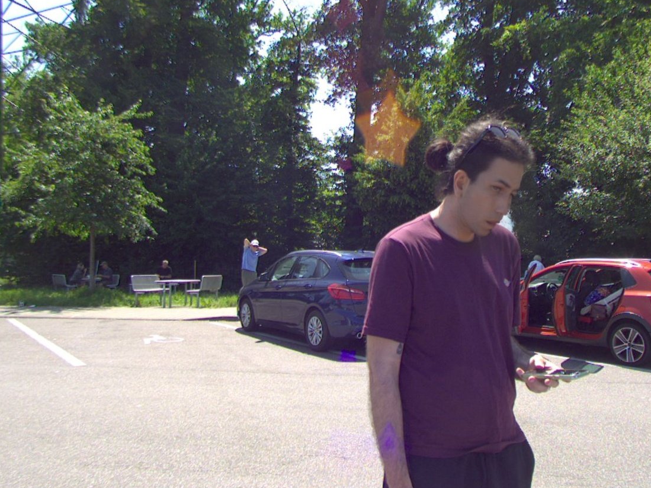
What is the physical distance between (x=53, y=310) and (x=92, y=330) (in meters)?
4.59

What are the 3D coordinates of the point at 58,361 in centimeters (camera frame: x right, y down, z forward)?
(-364, 155, 813)

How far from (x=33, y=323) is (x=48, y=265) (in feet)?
65.3

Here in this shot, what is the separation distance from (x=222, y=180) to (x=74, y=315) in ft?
50.9

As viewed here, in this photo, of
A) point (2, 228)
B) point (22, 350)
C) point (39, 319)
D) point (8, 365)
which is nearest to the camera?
point (8, 365)

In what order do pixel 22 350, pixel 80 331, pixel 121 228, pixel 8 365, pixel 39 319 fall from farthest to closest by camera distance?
pixel 121 228 → pixel 39 319 → pixel 80 331 → pixel 22 350 → pixel 8 365

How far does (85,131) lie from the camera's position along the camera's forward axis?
18.0 metres

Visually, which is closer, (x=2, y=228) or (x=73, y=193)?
(x=73, y=193)

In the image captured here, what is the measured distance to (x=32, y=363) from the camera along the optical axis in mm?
7936

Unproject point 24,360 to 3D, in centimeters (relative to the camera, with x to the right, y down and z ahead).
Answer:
(-413, 155, 818)

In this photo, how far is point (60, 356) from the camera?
8.56 m

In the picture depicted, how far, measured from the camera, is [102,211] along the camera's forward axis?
1808cm

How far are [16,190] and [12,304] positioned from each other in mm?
15904

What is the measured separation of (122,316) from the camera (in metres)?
13.9

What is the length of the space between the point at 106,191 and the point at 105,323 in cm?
625

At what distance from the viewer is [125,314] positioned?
46.9 feet

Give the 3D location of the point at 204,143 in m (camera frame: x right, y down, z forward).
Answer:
(-5.55, -4.43, 27.29)

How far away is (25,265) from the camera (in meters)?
30.8

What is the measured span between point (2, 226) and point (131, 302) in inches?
651

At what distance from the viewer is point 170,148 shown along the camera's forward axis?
26616 millimetres

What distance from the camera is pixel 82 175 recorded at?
19.8 metres

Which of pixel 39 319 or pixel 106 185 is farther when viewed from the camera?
pixel 106 185

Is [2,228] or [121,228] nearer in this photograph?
[121,228]
